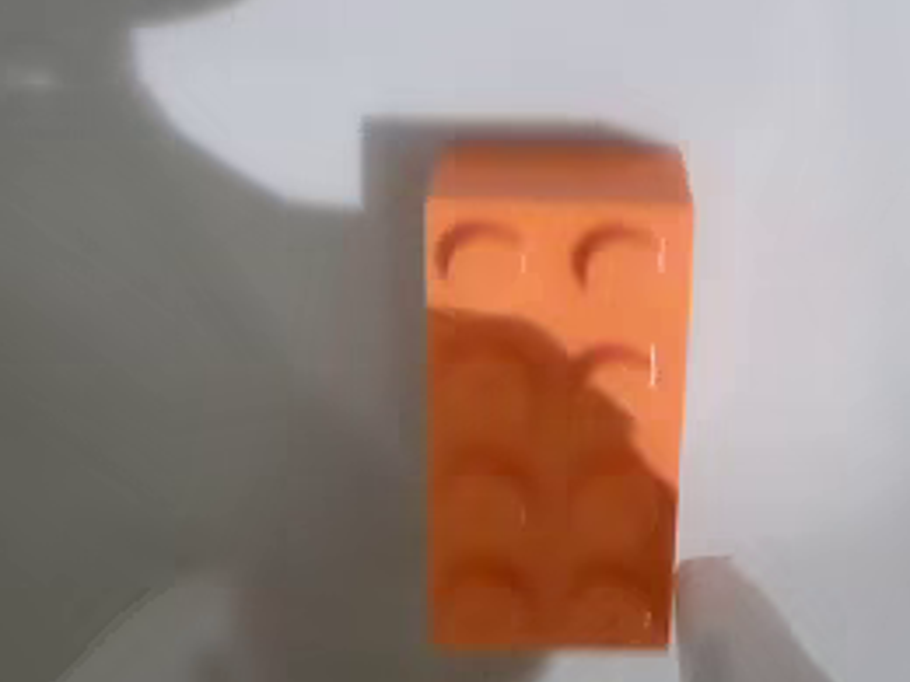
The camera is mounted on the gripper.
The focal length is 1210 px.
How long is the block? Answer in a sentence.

It's 3.8 cm long.

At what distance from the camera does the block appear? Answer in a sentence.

I'd estimate 8.5 cm.

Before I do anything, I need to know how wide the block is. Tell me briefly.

Probably around 1.8 cm.

